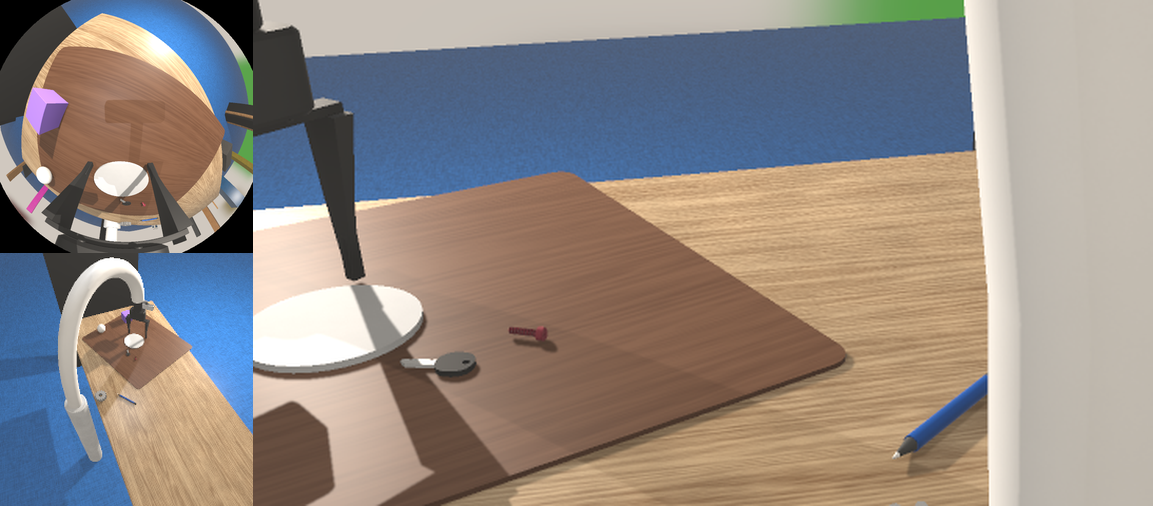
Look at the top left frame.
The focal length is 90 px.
- So how far away from us is the coaster near 121,178 in this picture?
- Roughly 12.6 centimetres.
- So how far away from us is the spot at pixel 142,137 in this picture?
- Roughly 11.4 centimetres.
- So how far away from us is the pen near 149,219 in this picture?
- Roughly 20.6 centimetres.
- So how far away from us is the block near 45,110 in this picture?
- Roughly 6.1 centimetres.
- So how far away from us is the key near 125,202 in this picture?
- Roughly 14.9 centimetres.
- So how far away from us is the gear near 125,223 in this picture?
- Roughly 20.2 centimetres.
- How far away from the viewer does the ball near 44,175 sit?
- About 10.1 centimetres from the camera.
- How far does the camera sit from the spot at pixel 111,75?
- 9.4 centimetres from the camera.
